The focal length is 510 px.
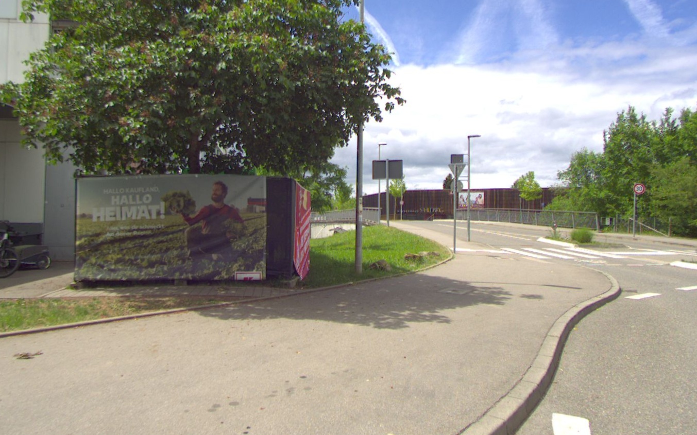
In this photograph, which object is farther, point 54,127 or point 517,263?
point 517,263

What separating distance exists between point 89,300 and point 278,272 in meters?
3.36

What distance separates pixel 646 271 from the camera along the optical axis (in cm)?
1558

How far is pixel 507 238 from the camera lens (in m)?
28.5

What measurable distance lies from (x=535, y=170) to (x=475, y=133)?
51.7 metres

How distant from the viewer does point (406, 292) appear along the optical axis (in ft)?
30.0

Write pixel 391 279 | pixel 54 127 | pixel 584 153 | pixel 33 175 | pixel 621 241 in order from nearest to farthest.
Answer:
pixel 54 127, pixel 391 279, pixel 33 175, pixel 621 241, pixel 584 153

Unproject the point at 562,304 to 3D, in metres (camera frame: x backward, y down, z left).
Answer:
(-8.53, 1.33, -3.37)

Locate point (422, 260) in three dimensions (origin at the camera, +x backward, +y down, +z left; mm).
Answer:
(-14709, 1167, -2043)

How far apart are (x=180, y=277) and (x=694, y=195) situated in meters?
31.9

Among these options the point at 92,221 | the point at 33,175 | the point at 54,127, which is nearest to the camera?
the point at 54,127

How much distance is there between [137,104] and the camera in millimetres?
6921

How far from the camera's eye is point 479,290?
979 centimetres

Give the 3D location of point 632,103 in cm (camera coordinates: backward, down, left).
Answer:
(-4064, -825, -2120)

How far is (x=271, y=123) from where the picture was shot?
29.2 ft

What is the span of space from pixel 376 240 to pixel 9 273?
53.5ft

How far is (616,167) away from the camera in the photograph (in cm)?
3985

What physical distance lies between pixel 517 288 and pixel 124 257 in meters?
7.44

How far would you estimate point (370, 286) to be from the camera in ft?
32.1

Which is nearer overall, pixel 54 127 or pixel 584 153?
pixel 54 127

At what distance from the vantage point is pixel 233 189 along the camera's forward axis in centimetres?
944

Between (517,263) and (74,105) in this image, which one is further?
(517,263)

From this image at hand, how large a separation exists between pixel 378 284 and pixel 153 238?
4.37 m
